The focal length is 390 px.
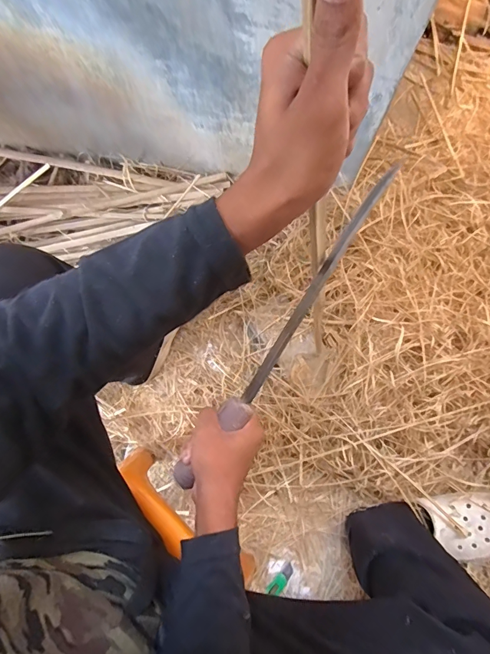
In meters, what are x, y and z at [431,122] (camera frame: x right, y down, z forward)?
(0.483, -0.527, 1.002)

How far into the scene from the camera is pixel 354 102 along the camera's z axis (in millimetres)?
219

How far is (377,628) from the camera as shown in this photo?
15.29 inches

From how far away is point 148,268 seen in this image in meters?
0.246

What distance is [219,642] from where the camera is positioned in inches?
12.49

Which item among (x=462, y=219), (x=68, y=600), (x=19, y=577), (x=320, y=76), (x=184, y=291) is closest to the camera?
(x=320, y=76)

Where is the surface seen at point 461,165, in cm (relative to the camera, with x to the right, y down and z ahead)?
(52.5, -39.0, 94.1)

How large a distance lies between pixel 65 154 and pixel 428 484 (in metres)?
1.047

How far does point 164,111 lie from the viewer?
780mm

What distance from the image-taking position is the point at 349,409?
27.42 inches

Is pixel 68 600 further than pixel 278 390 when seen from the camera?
No

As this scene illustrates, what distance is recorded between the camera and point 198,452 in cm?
38.5

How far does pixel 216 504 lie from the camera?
371 millimetres

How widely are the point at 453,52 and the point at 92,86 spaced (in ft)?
3.204

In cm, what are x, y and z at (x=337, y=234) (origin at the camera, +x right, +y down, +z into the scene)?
(19.7, -19.8, 82.9)

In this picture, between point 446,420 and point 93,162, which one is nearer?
point 446,420

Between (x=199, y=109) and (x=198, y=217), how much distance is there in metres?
0.630

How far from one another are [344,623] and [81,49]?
904mm

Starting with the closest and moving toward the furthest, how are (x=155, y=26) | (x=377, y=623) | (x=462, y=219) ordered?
1. (x=377, y=623)
2. (x=155, y=26)
3. (x=462, y=219)

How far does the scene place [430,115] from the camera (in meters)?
1.012

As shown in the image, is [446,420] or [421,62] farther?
[421,62]

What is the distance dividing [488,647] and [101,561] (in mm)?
379

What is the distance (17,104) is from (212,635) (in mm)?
988
